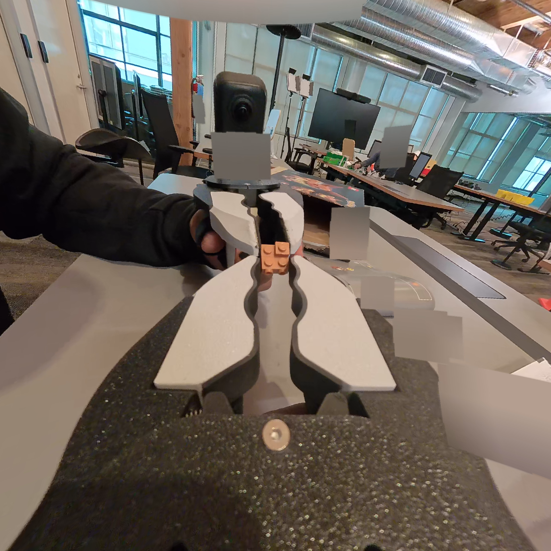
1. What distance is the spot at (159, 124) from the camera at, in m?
About 1.84 m
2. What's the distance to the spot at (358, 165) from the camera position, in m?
About 3.63 m
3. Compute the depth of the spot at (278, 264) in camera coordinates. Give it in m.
About 0.13 m
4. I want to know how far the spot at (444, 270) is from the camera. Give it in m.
About 0.48 m
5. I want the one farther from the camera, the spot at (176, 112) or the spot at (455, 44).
The spot at (455, 44)
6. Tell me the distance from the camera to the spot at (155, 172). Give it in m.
About 1.95 m
